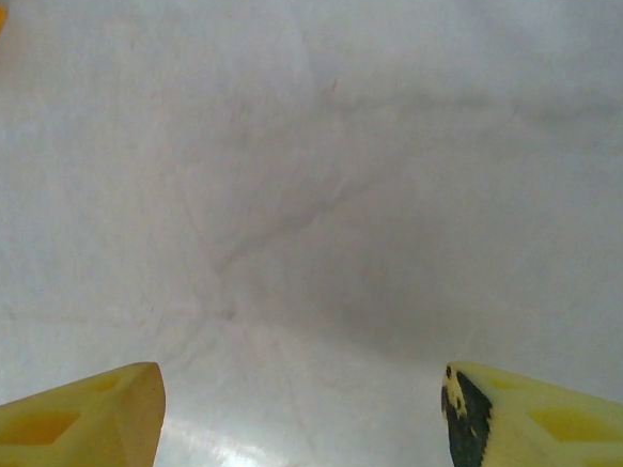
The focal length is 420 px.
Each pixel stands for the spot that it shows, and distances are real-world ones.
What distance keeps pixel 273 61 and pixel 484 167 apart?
3.20 inches

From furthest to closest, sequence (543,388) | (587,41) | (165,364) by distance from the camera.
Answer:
1. (165,364)
2. (587,41)
3. (543,388)

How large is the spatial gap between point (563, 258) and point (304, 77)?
0.10 m

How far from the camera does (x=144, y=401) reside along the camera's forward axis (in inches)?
3.25

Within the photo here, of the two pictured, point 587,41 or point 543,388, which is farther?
point 587,41

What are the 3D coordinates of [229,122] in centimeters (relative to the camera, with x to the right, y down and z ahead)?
(-3.0, -4.1, 15.2)

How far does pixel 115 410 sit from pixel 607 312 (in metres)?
0.13

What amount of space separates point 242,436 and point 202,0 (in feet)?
0.53

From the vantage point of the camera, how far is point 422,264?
13.6 centimetres

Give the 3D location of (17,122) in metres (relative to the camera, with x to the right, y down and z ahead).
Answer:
(-0.125, -0.047, 0.172)

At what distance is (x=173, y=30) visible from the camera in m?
0.16

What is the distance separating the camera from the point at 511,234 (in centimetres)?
13.1

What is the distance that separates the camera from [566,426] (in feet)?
0.24

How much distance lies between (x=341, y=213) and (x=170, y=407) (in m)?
0.09

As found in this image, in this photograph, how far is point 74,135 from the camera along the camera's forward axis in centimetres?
16.5

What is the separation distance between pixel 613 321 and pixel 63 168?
200 millimetres

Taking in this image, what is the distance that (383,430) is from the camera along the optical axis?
13.7cm

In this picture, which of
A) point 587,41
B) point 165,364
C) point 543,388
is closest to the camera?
point 543,388

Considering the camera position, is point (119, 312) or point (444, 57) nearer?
point (444, 57)

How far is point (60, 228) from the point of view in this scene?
165 mm

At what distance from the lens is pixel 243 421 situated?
14.6cm

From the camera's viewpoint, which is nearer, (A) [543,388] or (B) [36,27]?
(A) [543,388]

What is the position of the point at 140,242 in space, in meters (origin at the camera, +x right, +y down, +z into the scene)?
(-0.065, 0.003, 0.157)
